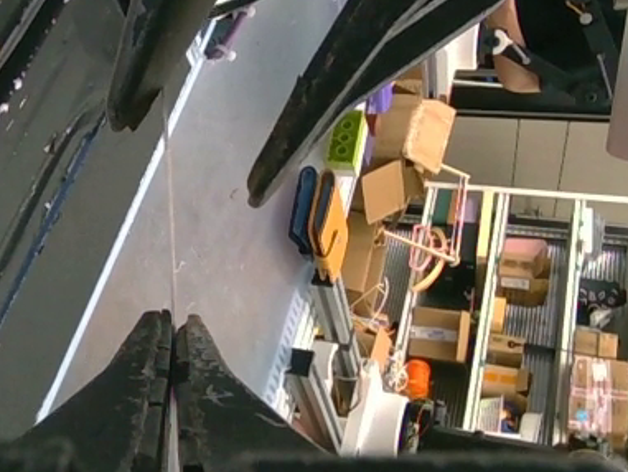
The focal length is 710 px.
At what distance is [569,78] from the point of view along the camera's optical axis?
152.5 cm

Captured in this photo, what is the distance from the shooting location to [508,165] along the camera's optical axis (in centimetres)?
455.2

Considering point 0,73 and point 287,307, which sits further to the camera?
point 287,307

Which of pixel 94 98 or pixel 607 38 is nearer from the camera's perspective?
pixel 94 98

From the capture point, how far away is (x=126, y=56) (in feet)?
0.416

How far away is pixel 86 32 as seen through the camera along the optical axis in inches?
13.82

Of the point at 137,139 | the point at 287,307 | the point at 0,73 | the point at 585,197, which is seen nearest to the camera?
the point at 0,73

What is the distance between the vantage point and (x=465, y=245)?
420.0 centimetres

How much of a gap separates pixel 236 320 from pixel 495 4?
469 millimetres

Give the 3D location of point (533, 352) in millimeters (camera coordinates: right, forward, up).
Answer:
(1066, 3789, -581)

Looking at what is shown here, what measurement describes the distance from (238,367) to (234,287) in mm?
78

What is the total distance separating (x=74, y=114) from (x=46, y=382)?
0.138 meters

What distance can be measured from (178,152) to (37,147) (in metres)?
0.147

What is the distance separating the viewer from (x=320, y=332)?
88.5cm

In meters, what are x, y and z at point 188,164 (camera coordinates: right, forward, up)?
(-0.087, 0.480, 0.049)

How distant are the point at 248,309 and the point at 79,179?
0.298 m

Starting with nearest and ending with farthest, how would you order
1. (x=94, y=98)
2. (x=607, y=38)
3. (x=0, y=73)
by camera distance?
1. (x=0, y=73)
2. (x=94, y=98)
3. (x=607, y=38)

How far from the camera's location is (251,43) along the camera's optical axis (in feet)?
1.863

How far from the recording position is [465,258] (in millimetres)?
4155

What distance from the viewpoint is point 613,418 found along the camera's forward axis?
11.627 feet

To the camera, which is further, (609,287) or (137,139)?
(609,287)

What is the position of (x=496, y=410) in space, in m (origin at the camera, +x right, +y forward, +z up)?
(0.869, 3.678, -0.851)

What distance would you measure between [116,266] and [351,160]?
0.453 metres
